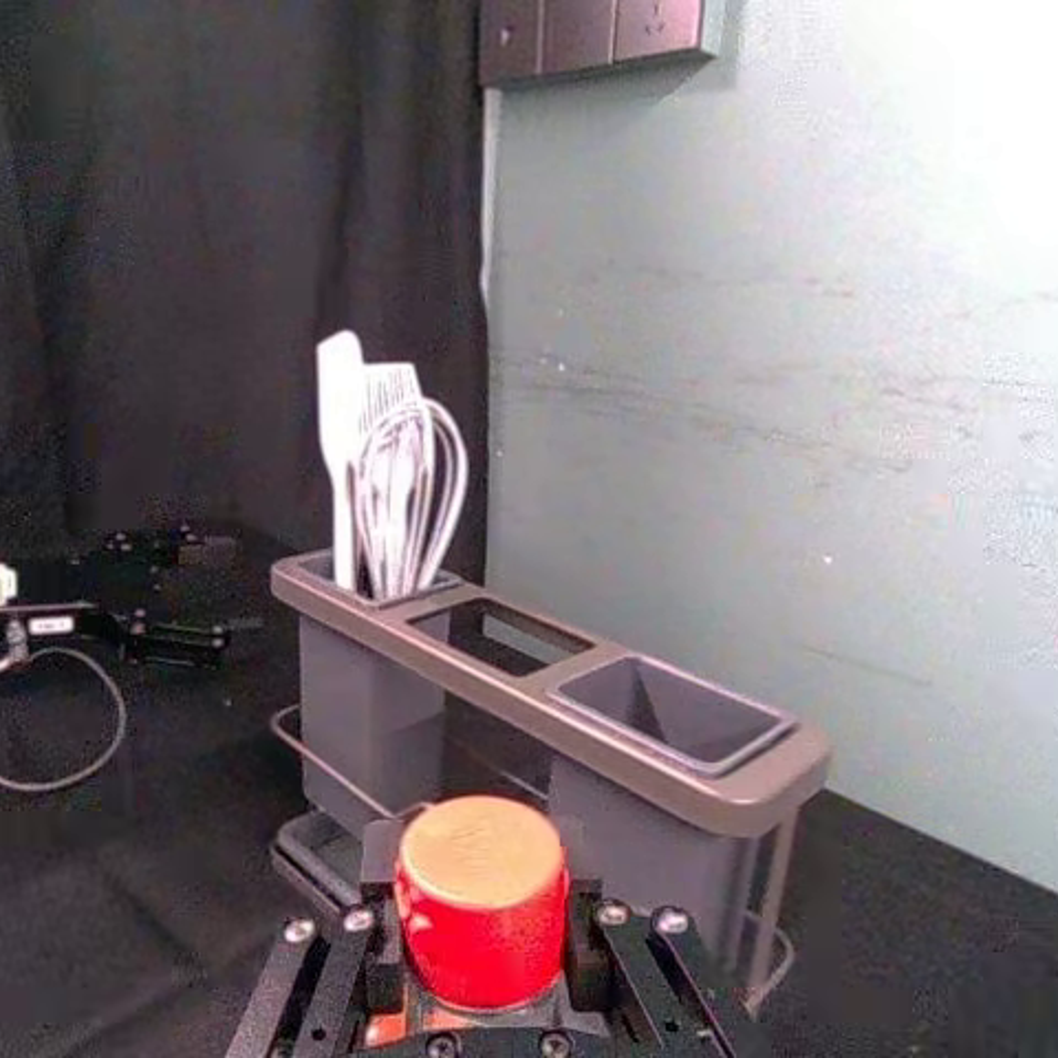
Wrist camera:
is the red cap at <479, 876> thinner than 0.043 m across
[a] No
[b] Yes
b
